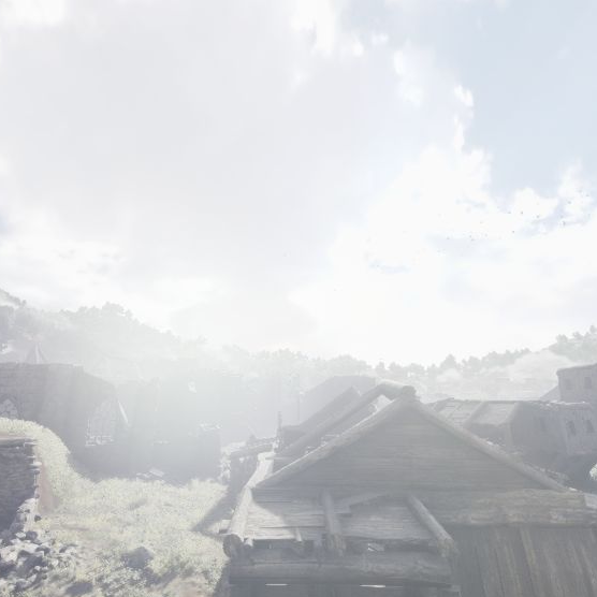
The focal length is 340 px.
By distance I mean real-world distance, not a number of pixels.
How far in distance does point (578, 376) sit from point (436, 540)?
3266 cm

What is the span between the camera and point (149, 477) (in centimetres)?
2051

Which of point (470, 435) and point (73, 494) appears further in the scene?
point (73, 494)

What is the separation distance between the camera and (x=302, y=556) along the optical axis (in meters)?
7.12

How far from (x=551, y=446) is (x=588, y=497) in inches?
209

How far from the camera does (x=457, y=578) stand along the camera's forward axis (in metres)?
8.70

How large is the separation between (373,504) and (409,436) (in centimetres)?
207

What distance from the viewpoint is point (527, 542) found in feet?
29.2

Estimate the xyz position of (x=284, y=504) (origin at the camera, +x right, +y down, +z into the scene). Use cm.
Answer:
(-41, 548, 888)

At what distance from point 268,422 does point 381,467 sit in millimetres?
64380

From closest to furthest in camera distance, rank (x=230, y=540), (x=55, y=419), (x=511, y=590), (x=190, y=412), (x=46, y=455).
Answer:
(x=230, y=540) → (x=511, y=590) → (x=46, y=455) → (x=55, y=419) → (x=190, y=412)

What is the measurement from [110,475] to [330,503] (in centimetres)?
1699

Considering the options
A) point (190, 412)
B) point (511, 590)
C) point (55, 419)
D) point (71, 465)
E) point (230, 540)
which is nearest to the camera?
point (230, 540)

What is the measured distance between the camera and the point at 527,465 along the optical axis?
31.9 ft

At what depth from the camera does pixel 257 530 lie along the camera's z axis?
24.9ft

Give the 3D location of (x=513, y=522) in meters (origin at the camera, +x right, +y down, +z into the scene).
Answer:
(5.56, 5.87, 9.01)

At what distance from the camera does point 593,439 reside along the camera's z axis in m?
24.7

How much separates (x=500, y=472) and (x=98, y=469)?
73.3 feet

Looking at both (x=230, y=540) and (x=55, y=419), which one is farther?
(x=55, y=419)

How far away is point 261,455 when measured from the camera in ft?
111

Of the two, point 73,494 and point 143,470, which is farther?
point 143,470

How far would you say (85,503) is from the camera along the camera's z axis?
14.5 m

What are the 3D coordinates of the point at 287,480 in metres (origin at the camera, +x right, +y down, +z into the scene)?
(-0.34, 5.19, 9.51)
